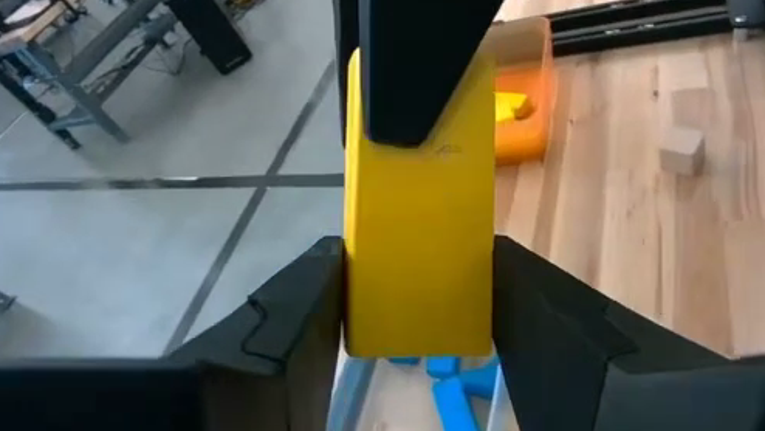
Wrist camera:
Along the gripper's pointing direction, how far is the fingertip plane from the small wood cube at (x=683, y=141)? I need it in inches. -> 13 in
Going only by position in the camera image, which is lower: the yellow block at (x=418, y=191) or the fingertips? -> the fingertips
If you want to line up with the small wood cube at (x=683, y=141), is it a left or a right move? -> right
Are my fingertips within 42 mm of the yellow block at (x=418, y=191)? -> yes
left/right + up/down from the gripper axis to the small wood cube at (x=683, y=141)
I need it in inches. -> right 11 in, down 3 in
